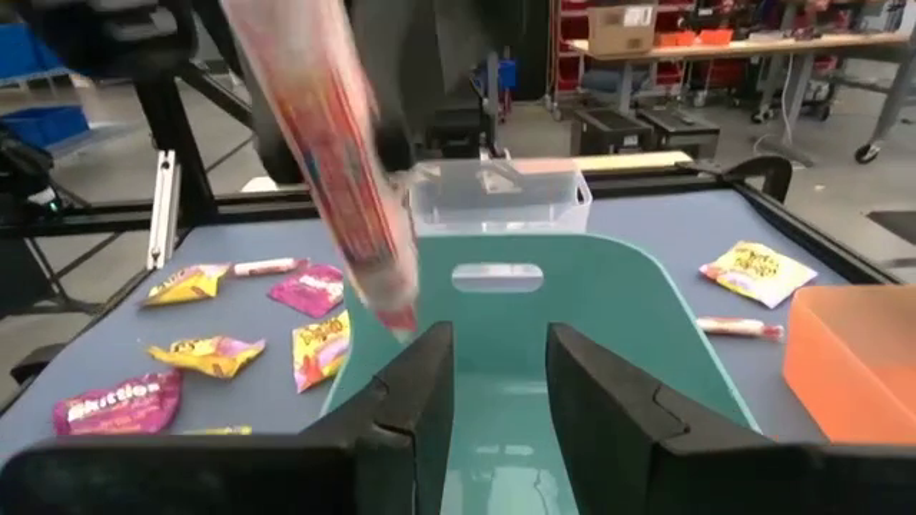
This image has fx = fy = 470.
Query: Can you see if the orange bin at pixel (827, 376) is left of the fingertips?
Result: no
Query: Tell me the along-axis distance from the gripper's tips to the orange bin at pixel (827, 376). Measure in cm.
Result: Around 14.5 cm to go.
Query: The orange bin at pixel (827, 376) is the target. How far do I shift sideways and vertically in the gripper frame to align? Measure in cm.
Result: You'd move 21.6 cm to the right and 11.2 cm down.
